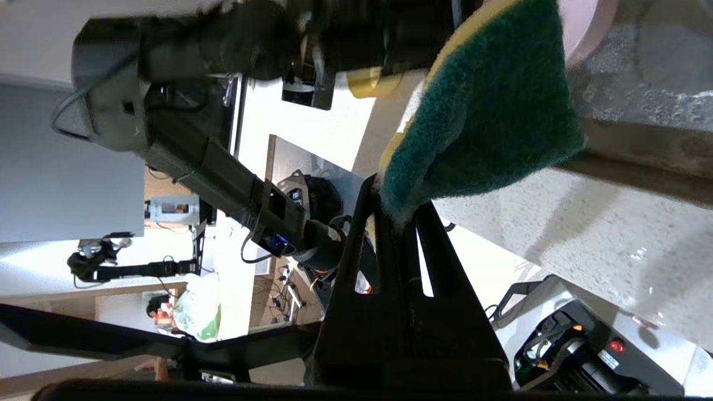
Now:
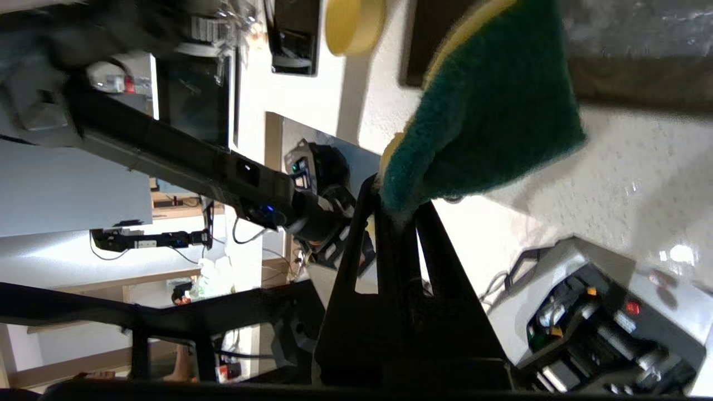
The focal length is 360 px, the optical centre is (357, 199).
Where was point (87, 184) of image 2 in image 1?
[80, 193]
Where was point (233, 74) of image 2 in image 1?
[238, 96]
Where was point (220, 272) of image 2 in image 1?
[207, 288]
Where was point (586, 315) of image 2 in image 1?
[571, 350]
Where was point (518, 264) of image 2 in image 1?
[507, 296]
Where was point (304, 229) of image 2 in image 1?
[312, 258]
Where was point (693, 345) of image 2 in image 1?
[672, 384]
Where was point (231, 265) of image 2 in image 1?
[219, 281]
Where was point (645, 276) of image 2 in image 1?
[628, 316]
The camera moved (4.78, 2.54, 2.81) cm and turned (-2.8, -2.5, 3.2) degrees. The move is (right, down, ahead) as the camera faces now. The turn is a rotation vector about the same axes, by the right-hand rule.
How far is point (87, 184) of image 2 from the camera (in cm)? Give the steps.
In image 1: (80, 193)
Lens distortion: small
Corrected for the turn = (80, 193) rotated by (2.8, 2.5, -3.2) degrees = (104, 190)
Disparity in x = 104 - 87 = 17 px
Pixels from centre = 104 - 357 = -253 px
Depth = (focal length * move right - pixels from centre * move ahead) / disparity = (360 * 4.78 - (-253) * 2.81) / 17 = (1720.8 - (-710.93)) / 17 = 2431.73 / 17 = 143.0 cm
